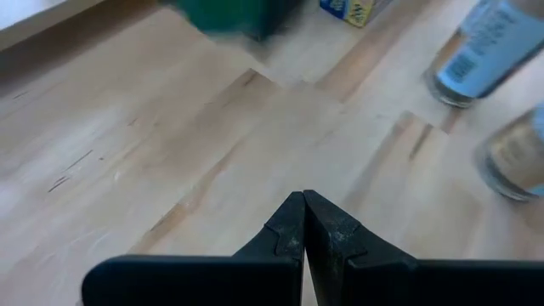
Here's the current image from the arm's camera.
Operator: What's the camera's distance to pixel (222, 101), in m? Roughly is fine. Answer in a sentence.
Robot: The camera is separated from pixel (222, 101) by 0.23 m.
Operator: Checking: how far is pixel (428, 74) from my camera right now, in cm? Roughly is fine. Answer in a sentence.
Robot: Measured from the camera, pixel (428, 74) is 26 cm away.
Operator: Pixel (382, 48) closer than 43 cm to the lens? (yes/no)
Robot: yes
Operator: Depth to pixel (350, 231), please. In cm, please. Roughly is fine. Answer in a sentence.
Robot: Pixel (350, 231) sits 7 cm from the camera.
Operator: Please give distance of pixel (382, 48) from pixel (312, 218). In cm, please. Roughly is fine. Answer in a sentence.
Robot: Going straight from pixel (382, 48) to pixel (312, 218) covers 25 cm.
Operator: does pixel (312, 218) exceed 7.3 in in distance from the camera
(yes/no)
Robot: no
